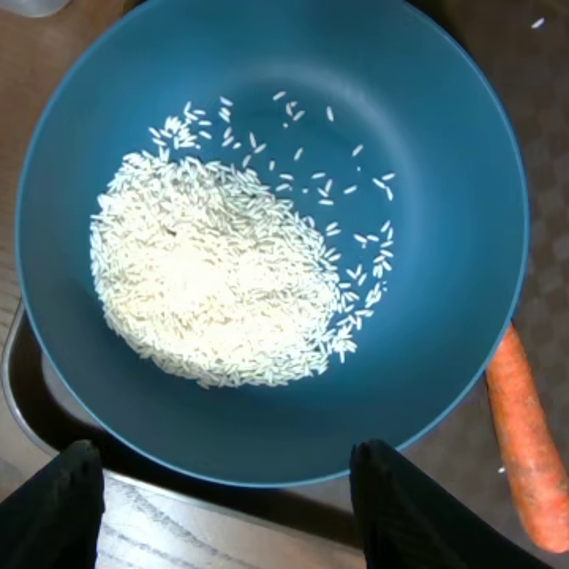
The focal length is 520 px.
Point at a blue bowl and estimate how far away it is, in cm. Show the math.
Location: (359, 56)
Edge pixels: (16, 243), (527, 243)
Size in the image = 527 - 16 = 511 px
True size: about 19.9 cm
Distance from the camera = focal length * true size / size in the image = 520 * 19.9 / 511 = 20.3 cm
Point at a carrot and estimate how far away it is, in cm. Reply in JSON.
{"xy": [538, 479], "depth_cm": 25.0}
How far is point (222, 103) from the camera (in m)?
0.230
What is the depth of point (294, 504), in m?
0.270
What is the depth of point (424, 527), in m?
0.064
